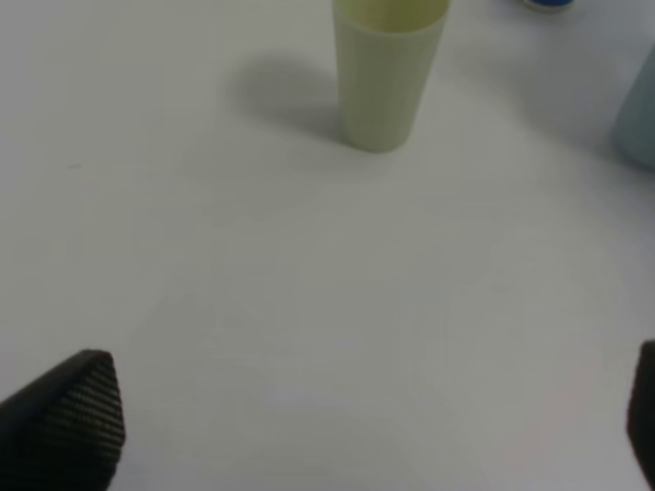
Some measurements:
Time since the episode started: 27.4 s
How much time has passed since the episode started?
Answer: 27.4 seconds have passed since the episode started.
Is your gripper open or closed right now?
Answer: Open
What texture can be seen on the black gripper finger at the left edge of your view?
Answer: Fine parallel ridges
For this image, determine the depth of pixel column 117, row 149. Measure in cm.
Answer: About 45.2 centimeters
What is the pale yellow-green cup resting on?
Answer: The pale yellow-green cup is on a plain white surface.
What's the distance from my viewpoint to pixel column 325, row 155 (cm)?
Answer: About 45.1 centimeters
